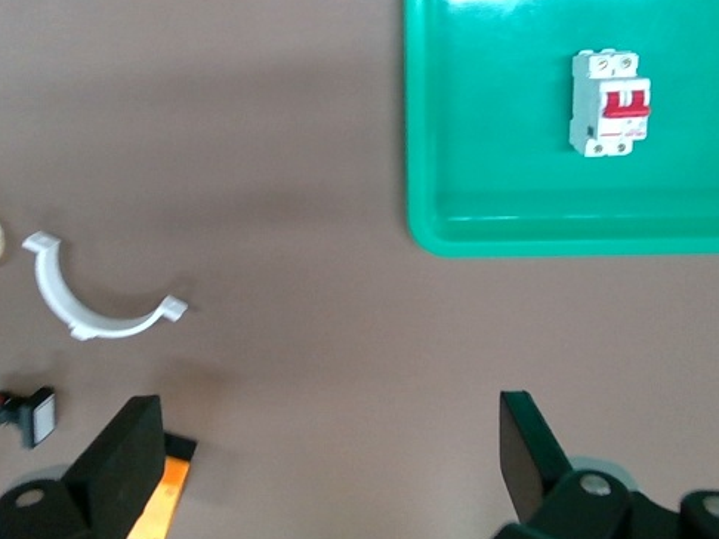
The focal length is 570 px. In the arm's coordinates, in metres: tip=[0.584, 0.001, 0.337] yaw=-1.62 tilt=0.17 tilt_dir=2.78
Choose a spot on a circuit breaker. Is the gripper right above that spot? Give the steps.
Circuit breaker: pixel (610, 92)
Spot straight below the gripper: (372, 154)
Gap right in the image ≈ 0.172 m
Gap up in the image ≈ 0.058 m
Image right, in the arm's axes = (cos(yaw), sin(yaw)) = (cos(-1.62), sin(-1.62)) = (-0.049, -0.999)
Image up, in the arm's axes = (-sin(yaw), cos(yaw)) = (0.999, -0.049)
Move = gap right · image right + gap up · image up = 0.172 · (-0.049, -0.999) + 0.058 · (0.999, -0.049) = (0.050, -0.175) m
Target = tip + move = (0.584, 0.001) + (0.050, -0.175) = (0.634, -0.174) m
Distance to move = √(0.050² + (-0.175)²) = 0.182 m
Lined up (within 0.02 m)? 0.182 ≥ 0.02, so no
